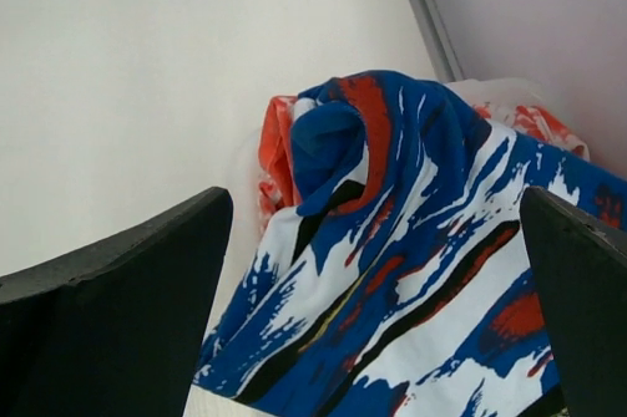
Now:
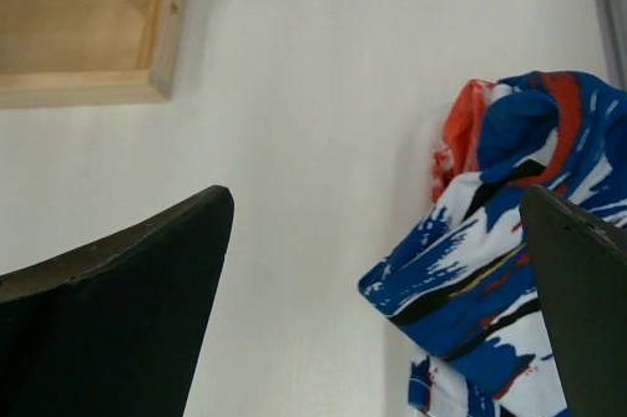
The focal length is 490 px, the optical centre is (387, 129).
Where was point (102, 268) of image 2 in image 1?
on the gripper
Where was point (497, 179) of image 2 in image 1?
[317, 211]
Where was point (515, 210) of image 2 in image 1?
[344, 242]
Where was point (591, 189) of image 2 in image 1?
[422, 195]
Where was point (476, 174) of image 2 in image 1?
[294, 209]
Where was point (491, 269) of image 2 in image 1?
[337, 308]
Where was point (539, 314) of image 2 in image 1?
[402, 337]
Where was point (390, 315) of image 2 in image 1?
[234, 396]
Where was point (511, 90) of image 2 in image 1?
[313, 103]
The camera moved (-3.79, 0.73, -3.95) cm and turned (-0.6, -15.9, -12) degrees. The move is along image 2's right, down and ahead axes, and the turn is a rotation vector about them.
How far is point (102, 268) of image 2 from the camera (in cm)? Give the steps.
Match in image 1: it moves with the camera, so can't triangulate
Depth ≈ 8.4 cm
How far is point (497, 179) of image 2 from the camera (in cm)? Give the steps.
Match in image 1: (317, 211)
Lens distortion: small
With the camera's turn undone = (317, 211) rotated by (0.6, 15.9, 12) degrees = (438, 203)
Disparity in x = 438 - 497 = -59 px
Pixels from centre = 438 - 387 = 51 px
Depth = (focal length · move right - pixels from centre · move ahead) / disparity = (490 · (-3.79) - 51 · (-3.95)) / (-59) = (-1857.1 - (-201.45)) / (-59) = -1655.65 / (-59) = 28.1 cm
